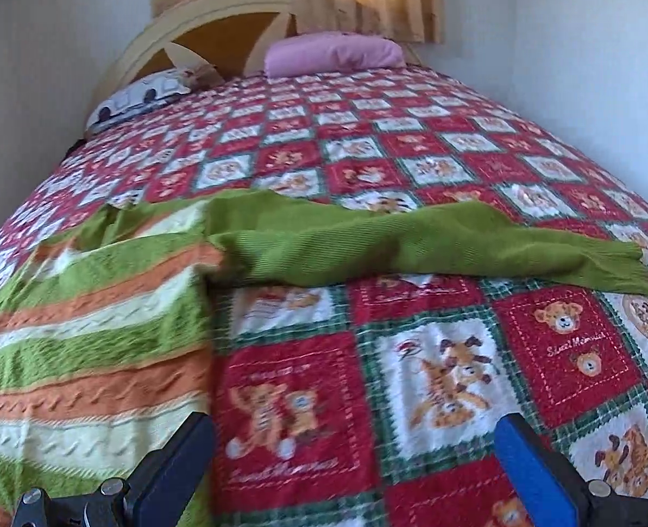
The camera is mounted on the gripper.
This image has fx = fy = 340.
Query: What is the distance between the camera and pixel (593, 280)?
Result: 19.3 centimetres
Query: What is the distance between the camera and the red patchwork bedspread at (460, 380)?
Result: 16.2 centimetres
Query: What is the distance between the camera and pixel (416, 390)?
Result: 16.2 centimetres
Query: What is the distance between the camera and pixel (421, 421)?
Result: 14.9 centimetres
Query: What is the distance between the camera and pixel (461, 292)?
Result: 21.0 centimetres
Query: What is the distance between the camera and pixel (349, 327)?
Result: 19.9 centimetres
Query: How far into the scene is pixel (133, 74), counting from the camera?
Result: 139.0 centimetres
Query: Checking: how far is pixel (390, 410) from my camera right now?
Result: 15.6 centimetres
